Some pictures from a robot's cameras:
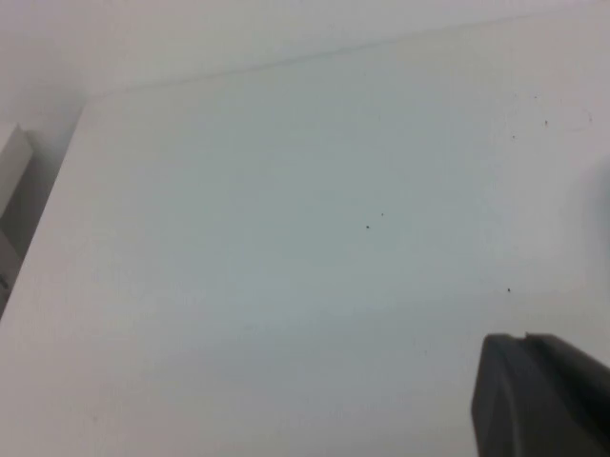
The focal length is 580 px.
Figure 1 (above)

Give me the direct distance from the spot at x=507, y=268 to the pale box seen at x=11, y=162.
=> 0.465 m
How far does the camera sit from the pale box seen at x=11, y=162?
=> 0.556 m
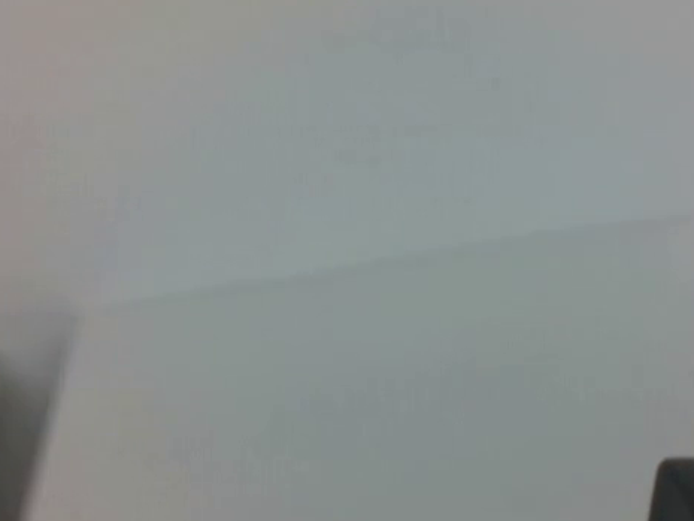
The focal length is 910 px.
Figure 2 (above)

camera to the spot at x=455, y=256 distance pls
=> 0.635 m
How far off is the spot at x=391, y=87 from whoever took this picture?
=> 0.565 m
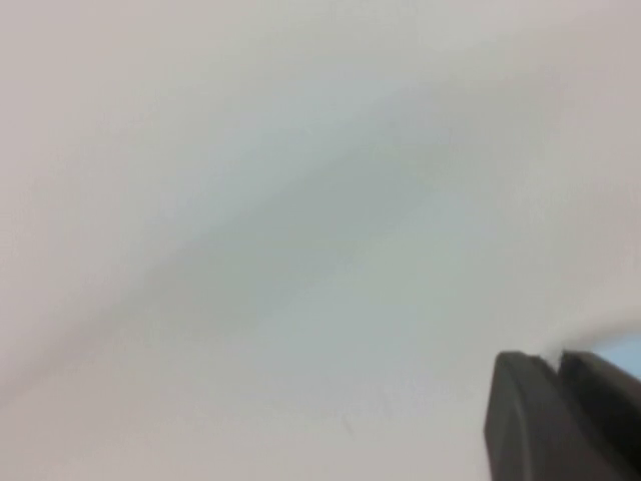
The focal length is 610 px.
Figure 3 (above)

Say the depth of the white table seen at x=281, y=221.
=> 0.511 m
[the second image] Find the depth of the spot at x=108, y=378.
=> 0.597 m
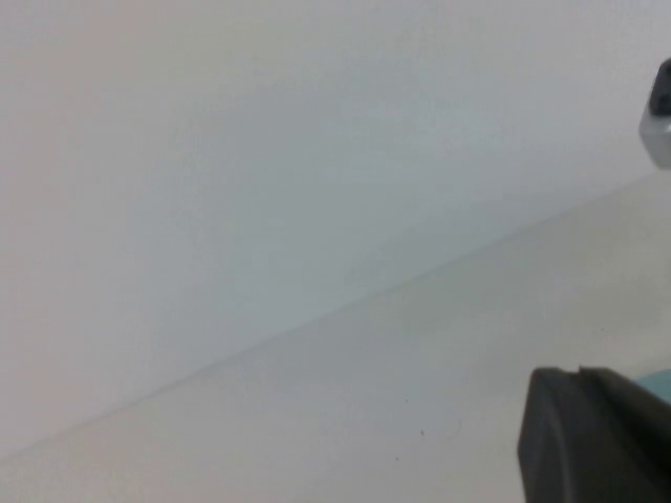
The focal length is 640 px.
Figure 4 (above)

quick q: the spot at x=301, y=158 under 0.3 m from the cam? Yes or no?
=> no
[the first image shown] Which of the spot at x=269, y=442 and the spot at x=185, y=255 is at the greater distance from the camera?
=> the spot at x=185, y=255
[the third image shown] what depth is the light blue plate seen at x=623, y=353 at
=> 0.409 m
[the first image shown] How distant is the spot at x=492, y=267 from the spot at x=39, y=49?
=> 0.461 m
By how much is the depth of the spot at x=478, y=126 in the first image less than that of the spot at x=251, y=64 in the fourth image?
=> 0.076 m
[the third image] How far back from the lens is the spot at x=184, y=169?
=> 0.435 m
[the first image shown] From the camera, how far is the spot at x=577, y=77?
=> 0.455 m
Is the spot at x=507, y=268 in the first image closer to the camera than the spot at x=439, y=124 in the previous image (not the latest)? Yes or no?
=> yes
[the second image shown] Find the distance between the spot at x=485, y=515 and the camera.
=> 0.458 m
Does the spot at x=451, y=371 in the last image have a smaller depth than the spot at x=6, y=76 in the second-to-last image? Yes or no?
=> no
